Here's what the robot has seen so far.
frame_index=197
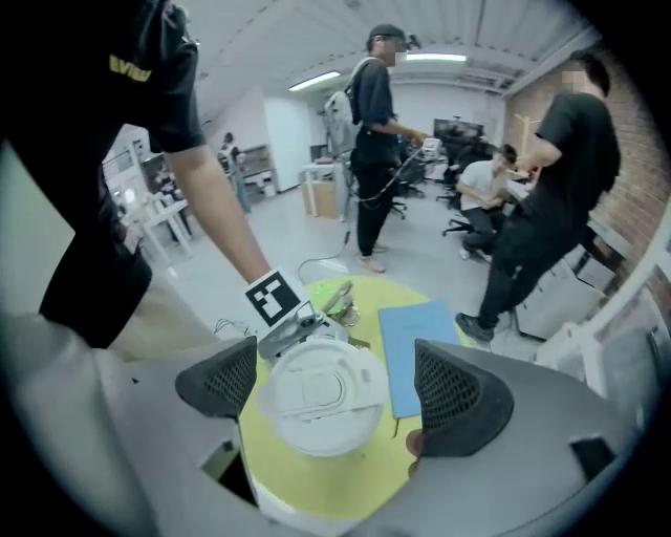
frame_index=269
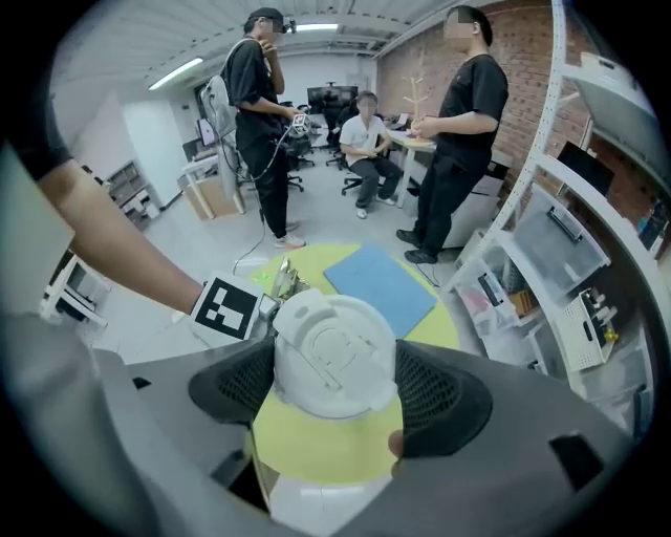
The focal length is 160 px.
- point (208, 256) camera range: 1.389 m
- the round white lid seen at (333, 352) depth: 0.095 m
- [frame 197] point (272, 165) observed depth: 3.199 m
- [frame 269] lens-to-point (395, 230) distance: 1.565 m
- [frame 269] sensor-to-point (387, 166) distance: 1.484 m
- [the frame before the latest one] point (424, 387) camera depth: 0.064 m
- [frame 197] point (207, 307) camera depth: 1.229 m
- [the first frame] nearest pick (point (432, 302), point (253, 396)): Point (253, 396)
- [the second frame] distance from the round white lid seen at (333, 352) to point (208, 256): 1.858 m
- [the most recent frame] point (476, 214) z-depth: 1.006 m
